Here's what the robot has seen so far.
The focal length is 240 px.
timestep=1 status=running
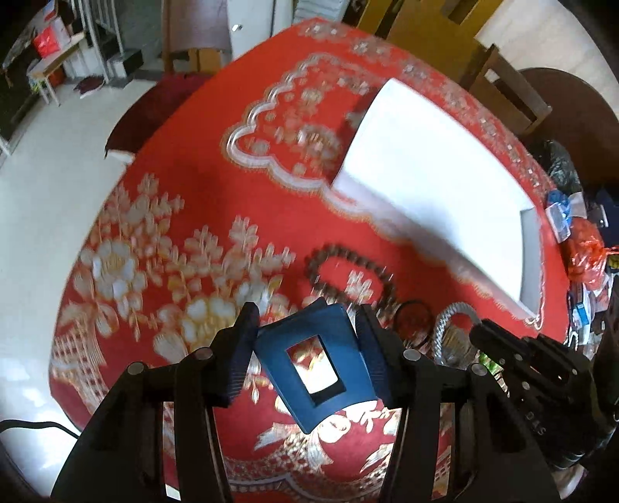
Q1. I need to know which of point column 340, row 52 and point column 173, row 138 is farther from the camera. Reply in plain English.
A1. Point column 340, row 52 lies farther out.

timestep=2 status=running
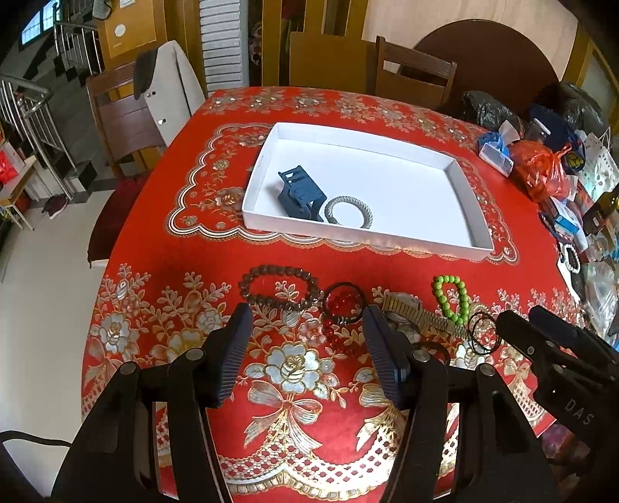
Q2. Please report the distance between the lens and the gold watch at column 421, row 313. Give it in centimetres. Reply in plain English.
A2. 22.5 cm or so.

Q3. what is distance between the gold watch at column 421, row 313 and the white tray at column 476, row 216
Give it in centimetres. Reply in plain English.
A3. Around 20.2 cm, point to point.

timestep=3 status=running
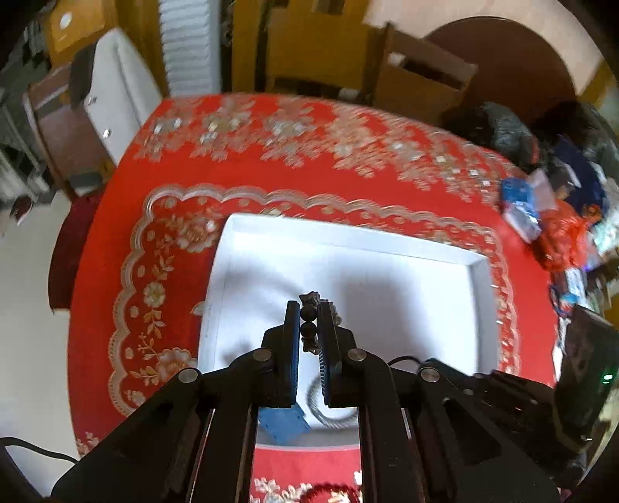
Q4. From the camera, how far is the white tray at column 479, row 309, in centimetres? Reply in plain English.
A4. The depth is 25.9 cm.

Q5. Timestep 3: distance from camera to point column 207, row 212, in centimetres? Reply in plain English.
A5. The depth is 25.4 cm.

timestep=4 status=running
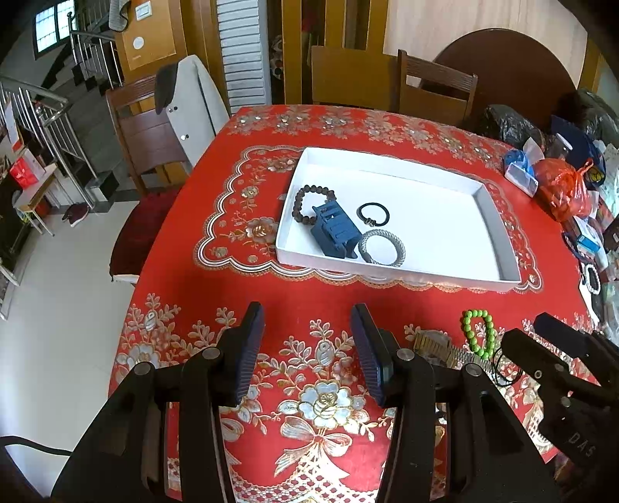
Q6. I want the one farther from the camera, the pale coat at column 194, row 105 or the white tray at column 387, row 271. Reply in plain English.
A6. I'd go with the pale coat.

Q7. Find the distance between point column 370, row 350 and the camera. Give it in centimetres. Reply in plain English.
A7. Its depth is about 8.2 cm.

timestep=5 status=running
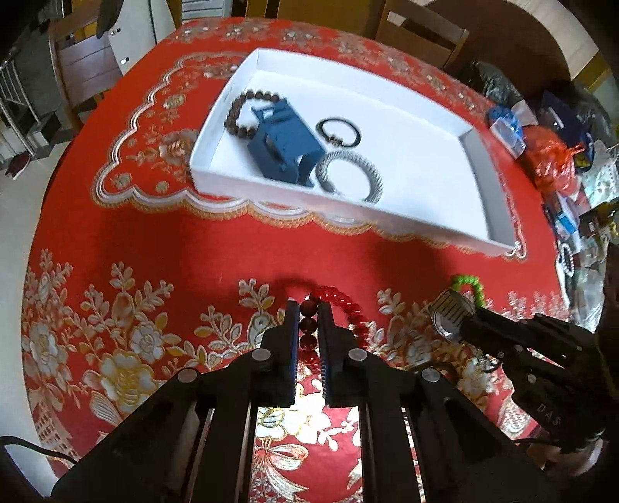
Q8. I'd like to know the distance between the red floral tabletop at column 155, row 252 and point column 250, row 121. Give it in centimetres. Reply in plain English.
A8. 14.6 cm or so.

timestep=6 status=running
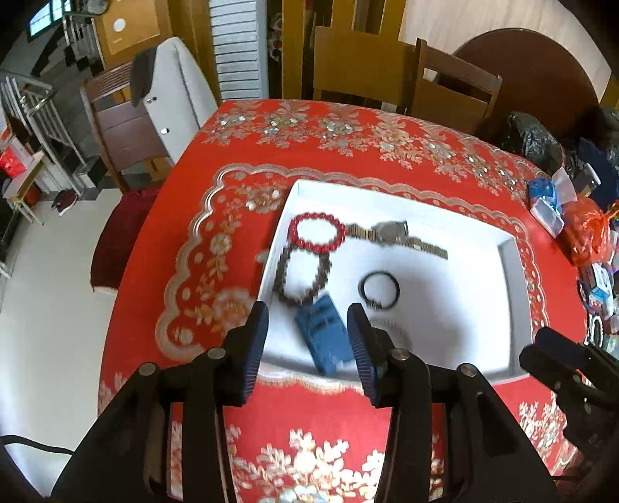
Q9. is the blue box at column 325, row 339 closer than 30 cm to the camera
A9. yes

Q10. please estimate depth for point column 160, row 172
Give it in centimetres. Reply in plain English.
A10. Depth: 110.4 cm.

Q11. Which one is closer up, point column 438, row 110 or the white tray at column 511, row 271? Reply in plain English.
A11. The white tray at column 511, row 271 sits closer.

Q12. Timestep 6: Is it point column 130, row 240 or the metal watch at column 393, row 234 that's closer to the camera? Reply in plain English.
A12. It's the metal watch at column 393, row 234.

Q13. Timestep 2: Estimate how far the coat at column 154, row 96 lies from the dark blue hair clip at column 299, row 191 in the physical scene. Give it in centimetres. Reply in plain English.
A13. approx 79.4 cm

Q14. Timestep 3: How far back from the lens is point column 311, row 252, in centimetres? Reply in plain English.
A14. Roughly 25.4 cm.

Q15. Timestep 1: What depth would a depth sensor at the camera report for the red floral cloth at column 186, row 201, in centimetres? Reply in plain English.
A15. The depth is 17.8 cm.

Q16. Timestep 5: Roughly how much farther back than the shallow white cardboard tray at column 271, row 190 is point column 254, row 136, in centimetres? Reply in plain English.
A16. 3.2 cm more distance.

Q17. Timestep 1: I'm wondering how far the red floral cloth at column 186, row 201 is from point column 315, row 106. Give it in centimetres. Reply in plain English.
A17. About 18.0 cm.

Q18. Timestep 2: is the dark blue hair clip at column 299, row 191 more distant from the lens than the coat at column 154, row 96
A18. no

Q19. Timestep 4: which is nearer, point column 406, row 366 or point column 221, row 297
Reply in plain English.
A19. The closer one is point column 406, row 366.

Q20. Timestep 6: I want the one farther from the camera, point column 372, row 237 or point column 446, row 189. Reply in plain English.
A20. Looks like point column 446, row 189.

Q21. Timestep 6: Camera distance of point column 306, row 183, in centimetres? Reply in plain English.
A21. 27.4 cm from the camera.

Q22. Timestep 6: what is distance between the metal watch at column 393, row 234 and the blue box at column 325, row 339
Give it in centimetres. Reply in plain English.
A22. About 15.9 cm.

